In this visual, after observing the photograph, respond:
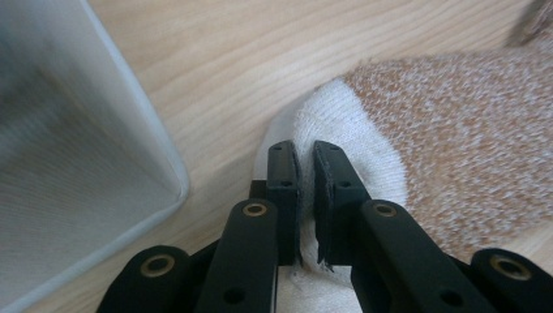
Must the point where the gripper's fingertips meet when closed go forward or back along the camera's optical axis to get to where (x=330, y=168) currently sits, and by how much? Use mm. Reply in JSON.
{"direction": "back", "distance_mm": 28}

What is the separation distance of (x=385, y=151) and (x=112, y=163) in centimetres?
12.1

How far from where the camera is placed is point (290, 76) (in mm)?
154

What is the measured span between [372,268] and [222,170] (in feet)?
0.274

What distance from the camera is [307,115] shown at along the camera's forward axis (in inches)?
5.00

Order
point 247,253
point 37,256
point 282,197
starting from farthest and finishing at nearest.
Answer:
point 37,256 > point 282,197 > point 247,253

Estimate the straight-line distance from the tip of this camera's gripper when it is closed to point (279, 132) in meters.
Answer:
0.027

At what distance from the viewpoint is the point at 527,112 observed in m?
0.152

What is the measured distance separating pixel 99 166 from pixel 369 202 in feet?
0.368

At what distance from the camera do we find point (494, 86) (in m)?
0.156

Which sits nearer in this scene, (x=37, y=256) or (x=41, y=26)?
(x=37, y=256)

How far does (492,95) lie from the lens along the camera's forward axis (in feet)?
0.498

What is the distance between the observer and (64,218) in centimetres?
11.2

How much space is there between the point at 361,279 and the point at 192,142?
3.76 inches

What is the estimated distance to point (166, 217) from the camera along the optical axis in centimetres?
11.9

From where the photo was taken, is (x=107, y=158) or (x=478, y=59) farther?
(x=478, y=59)

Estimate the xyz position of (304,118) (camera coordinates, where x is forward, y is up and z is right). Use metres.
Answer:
(0.126, 0.017, 0.012)

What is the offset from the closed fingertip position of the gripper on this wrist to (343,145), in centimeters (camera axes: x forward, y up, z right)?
(1.1, 1.2, 2.0)

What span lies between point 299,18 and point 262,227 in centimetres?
14.5

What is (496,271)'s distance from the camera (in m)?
0.054

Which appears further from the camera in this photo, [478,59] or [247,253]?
[478,59]

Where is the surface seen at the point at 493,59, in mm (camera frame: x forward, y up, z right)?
(170, 59, 132)

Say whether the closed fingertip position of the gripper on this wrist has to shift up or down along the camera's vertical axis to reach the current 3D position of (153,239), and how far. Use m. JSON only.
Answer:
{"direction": "down", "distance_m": 0.027}

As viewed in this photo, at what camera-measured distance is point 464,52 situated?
0.177 m

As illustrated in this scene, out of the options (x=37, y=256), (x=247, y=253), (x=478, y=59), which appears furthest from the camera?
(x=478, y=59)

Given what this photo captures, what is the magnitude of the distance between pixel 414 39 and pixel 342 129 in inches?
3.84

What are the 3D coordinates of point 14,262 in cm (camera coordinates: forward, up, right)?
(10.4, -3.9, -9.7)
